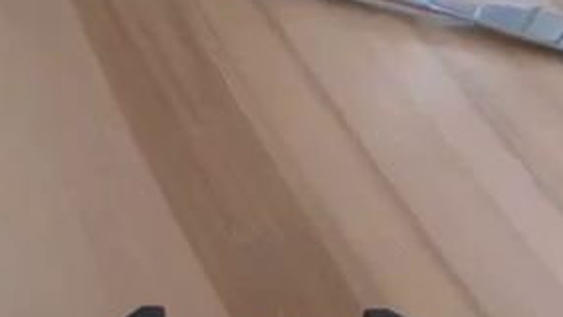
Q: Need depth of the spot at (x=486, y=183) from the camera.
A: 6.3 in.
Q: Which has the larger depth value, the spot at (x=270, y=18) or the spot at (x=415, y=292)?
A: The spot at (x=270, y=18).
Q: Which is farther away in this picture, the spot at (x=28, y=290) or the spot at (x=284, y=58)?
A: The spot at (x=284, y=58).
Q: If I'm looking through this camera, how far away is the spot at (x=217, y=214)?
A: 5.3 in.
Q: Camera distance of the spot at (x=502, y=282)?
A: 5.5 in.
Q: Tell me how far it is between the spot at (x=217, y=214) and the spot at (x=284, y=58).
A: 2.2 in.
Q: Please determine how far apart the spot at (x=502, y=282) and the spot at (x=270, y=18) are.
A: 3.6 in.
